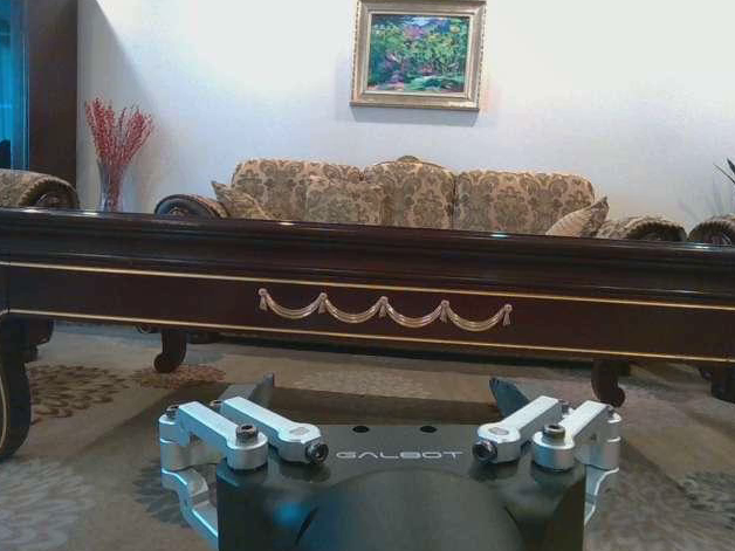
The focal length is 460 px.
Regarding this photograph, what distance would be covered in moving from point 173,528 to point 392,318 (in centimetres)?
50.5

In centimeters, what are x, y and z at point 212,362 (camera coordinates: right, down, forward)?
(-60.2, 33.7, 176.5)

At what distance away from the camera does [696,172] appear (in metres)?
2.79

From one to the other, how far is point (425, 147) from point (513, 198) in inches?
26.57

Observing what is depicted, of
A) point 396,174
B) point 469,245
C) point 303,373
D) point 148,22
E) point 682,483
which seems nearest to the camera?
point 469,245

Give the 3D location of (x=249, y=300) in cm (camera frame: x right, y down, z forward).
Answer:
(-21.7, 4.6, 84.4)

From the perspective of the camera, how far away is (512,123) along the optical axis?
9.310ft

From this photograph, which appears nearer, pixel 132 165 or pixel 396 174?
pixel 396 174

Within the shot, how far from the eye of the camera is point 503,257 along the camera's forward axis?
80.3 centimetres

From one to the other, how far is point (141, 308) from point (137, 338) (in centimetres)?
137.0

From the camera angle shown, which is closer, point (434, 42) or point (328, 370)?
point (328, 370)

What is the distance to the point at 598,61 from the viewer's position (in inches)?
109.63

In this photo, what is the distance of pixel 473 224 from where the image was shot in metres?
2.53

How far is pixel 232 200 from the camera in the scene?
2.19m

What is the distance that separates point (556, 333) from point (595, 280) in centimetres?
11.5

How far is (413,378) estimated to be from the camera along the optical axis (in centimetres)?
171.2

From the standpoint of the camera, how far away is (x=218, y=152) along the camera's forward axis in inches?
116.07

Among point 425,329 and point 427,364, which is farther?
point 427,364

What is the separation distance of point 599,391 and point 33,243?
5.361ft

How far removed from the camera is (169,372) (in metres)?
1.59

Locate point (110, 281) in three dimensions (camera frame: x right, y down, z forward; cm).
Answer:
(-48.6, 1.1, 85.5)

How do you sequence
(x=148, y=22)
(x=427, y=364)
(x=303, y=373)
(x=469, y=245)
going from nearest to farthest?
(x=469, y=245)
(x=303, y=373)
(x=427, y=364)
(x=148, y=22)

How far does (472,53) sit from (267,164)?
142.5cm
